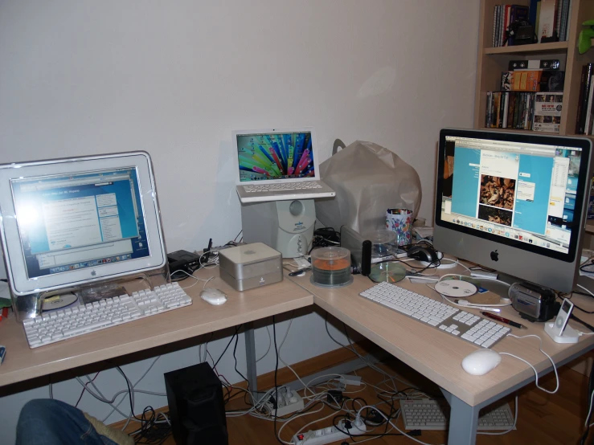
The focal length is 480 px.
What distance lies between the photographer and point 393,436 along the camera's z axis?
6.25ft

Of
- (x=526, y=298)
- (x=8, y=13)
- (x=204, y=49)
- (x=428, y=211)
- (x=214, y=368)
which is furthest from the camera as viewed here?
(x=428, y=211)

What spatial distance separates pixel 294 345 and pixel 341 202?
831 millimetres

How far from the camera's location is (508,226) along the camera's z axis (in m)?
1.42

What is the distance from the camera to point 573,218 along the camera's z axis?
124 centimetres

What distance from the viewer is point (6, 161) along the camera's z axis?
159 cm

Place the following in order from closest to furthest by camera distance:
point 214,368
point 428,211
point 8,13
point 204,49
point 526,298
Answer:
1. point 526,298
2. point 8,13
3. point 204,49
4. point 214,368
5. point 428,211

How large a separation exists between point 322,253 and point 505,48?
157 centimetres

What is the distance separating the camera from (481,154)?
147cm

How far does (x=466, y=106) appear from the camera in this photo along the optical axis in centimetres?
255

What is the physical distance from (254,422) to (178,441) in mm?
357

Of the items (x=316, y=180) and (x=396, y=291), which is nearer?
(x=396, y=291)

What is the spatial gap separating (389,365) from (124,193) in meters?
1.59

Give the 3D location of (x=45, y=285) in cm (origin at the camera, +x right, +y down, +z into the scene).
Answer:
(-73, 18, 138)

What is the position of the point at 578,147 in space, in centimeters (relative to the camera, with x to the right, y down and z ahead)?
(71, -19, 121)

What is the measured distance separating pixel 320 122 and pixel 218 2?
0.65 metres

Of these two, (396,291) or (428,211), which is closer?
(396,291)

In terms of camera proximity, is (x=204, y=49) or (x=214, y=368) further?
(x=214, y=368)

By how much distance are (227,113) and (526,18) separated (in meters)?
1.62

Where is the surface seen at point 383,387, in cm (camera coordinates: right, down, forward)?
(40, 77, 223)

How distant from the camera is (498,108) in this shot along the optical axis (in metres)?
2.51

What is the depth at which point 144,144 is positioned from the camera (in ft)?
5.86

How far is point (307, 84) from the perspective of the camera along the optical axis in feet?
6.73
